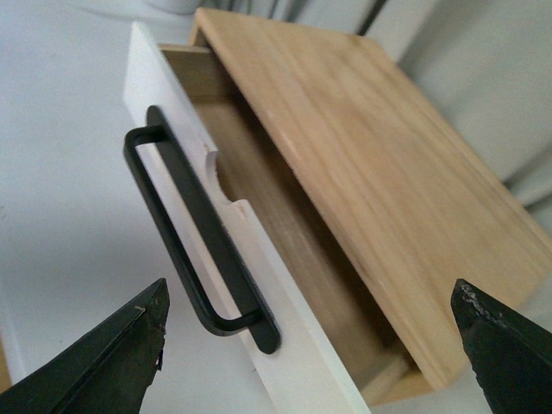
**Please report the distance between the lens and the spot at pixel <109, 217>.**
Approx. 392 millimeters

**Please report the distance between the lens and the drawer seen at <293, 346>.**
Approx. 201 millimeters

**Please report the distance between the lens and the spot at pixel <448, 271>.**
Approx. 251 millimeters

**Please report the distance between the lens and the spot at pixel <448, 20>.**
Approx. 402 millimeters

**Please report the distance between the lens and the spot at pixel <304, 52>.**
Approx. 361 millimeters

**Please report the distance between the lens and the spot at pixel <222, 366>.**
Approx. 351 millimeters

